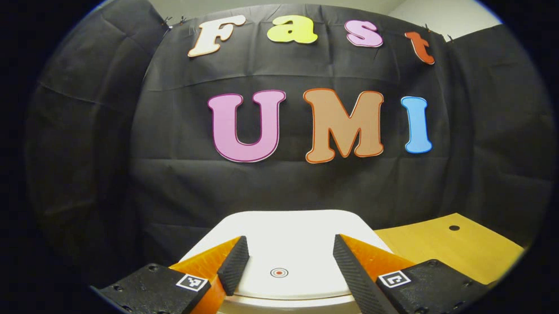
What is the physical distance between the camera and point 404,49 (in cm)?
54.1

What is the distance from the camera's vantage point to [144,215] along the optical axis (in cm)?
67.2

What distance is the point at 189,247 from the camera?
2.293 feet

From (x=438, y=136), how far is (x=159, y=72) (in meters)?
1.353

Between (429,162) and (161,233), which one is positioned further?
(161,233)

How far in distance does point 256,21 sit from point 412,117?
0.861m

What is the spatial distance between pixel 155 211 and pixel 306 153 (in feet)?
2.525

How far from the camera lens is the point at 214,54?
2.066 ft

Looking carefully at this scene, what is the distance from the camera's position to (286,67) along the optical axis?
24.00 inches

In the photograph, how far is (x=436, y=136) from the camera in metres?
0.559

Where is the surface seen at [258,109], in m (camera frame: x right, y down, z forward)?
(-0.080, -0.199, 0.630)

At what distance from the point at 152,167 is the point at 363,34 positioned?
1182 mm

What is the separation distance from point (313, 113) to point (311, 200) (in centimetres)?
36.8

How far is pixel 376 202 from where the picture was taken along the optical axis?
2.087 ft

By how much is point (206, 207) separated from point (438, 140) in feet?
3.526

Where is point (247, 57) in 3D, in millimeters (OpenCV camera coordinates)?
(-137, -459, 619)

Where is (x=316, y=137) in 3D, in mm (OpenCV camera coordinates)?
(130, -77, 619)

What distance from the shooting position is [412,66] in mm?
546

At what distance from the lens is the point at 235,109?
63.9cm
